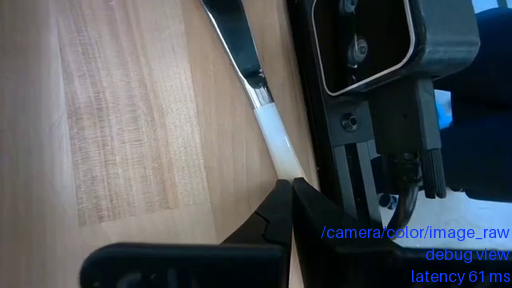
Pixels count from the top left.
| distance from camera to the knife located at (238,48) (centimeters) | 11.1 |
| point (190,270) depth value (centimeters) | 3.5 |
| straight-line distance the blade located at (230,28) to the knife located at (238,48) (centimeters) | 0.9 |
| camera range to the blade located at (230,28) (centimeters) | 11.0 |
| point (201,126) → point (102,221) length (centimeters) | 5.0 |
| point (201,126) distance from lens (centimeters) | 10.6 |
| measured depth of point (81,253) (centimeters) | 9.3 |
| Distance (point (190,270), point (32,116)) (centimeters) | 9.5 |
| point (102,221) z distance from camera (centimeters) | 9.5 |
